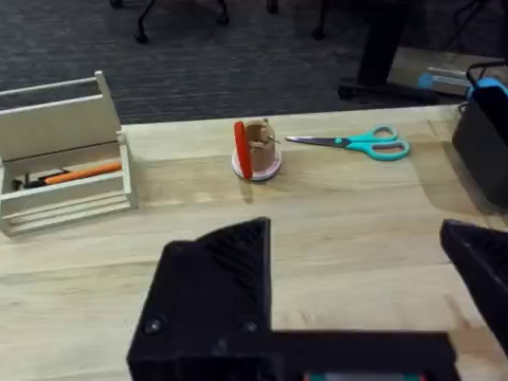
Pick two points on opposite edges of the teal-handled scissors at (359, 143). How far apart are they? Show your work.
Real span ≈ 17.7 cm
Opposite edges: (304, 143), (407, 143)
Span in pixels = 407 - 304 = 103 px
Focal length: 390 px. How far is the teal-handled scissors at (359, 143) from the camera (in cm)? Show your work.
Depth = focal length × real span / span in pixels = 390 × 17.7 / 103 = 67.0 cm
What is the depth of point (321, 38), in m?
2.330
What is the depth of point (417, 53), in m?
2.099
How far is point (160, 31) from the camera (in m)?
2.338
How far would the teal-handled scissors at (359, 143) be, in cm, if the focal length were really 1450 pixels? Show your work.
Depth = focal length × real span / span in pixels = 1450 × 17.7 / 103 = 249.2 cm
